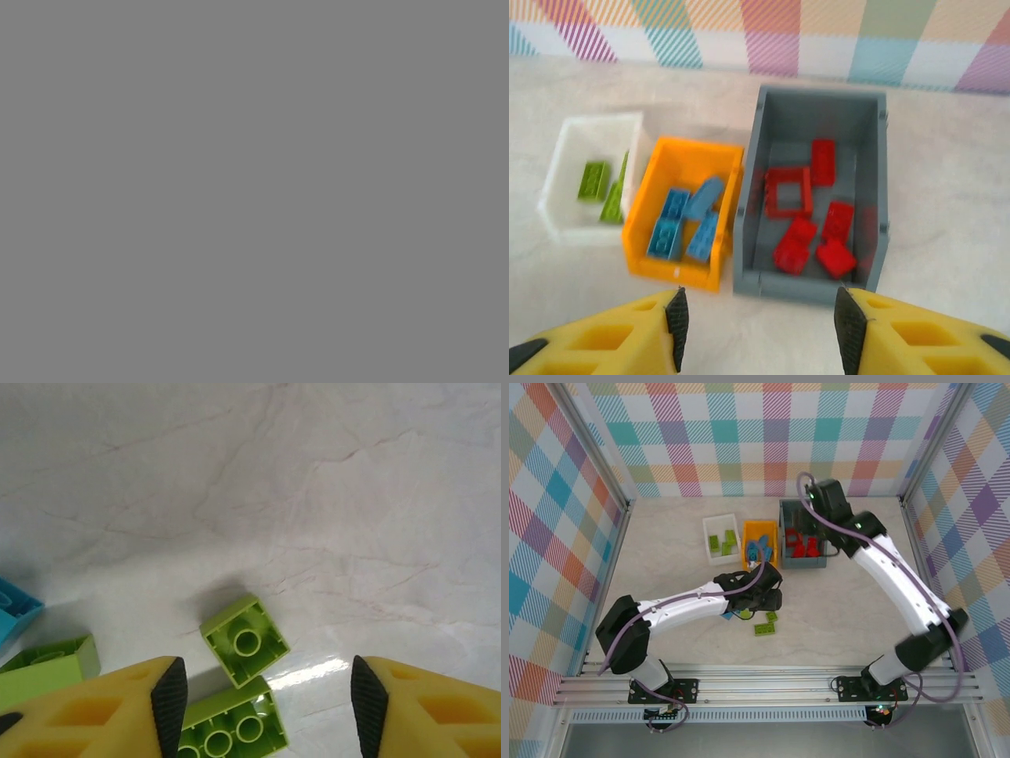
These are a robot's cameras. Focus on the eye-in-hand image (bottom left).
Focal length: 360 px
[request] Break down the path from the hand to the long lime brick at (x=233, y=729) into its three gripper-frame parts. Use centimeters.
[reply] 1.6 left; 8.4 down; 4.5 forward
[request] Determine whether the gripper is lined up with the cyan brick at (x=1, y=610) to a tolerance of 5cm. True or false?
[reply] false
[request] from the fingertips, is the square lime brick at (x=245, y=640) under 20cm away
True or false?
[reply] true
